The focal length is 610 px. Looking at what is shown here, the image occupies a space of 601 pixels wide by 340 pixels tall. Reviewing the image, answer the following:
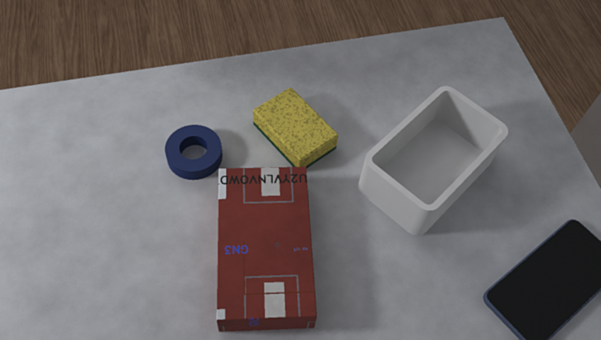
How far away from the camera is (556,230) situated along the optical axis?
2.229ft

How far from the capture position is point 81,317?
0.61 meters

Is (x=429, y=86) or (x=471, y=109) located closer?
(x=471, y=109)

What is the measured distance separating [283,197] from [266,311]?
12.6cm

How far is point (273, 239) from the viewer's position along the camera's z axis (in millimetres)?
623

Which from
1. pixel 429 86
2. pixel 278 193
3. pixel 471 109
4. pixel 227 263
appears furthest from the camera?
pixel 429 86

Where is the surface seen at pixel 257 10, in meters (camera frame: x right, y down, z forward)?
(-0.149, -0.554, 2.131)

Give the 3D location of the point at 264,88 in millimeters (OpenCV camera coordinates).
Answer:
(-45, -103, 773)

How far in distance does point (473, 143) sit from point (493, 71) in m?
0.13

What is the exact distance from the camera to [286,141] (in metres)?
0.70

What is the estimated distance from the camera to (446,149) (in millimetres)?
734

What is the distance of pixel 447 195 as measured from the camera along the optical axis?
2.086ft

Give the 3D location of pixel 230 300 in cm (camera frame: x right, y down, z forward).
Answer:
(-6.7, 12.5, 58.6)

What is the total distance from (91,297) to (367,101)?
395mm

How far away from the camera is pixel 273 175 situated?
0.66m

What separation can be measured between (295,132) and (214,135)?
9.4 cm

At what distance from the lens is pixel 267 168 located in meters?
0.67

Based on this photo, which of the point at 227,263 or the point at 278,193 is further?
the point at 278,193

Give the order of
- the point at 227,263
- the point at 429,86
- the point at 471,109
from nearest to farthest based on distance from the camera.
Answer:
the point at 227,263 < the point at 471,109 < the point at 429,86

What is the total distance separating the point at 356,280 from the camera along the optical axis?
2.111ft

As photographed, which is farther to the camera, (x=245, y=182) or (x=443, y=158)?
(x=443, y=158)

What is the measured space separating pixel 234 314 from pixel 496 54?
0.50m

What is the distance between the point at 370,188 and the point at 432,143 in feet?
0.38
